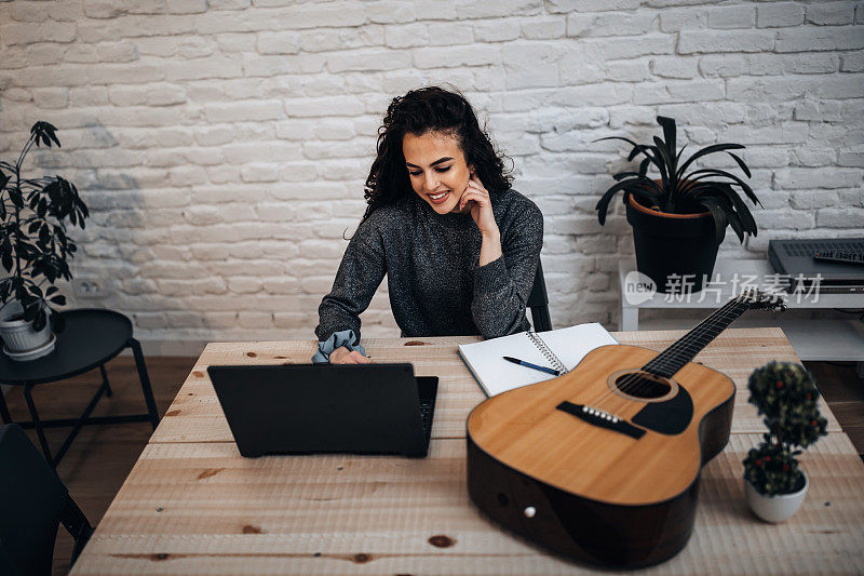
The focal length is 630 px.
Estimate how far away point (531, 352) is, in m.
1.367
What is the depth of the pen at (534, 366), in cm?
131.1
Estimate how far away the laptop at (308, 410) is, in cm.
107.4
